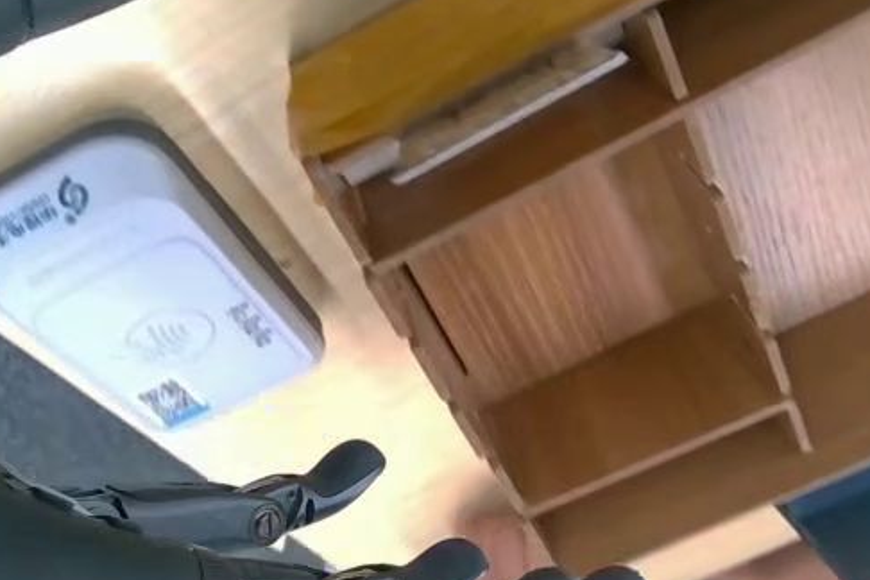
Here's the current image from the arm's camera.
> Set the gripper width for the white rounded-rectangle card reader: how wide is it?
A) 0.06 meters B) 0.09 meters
B) 0.09 meters
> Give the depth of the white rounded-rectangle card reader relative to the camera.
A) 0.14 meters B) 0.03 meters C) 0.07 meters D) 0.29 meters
D) 0.29 meters
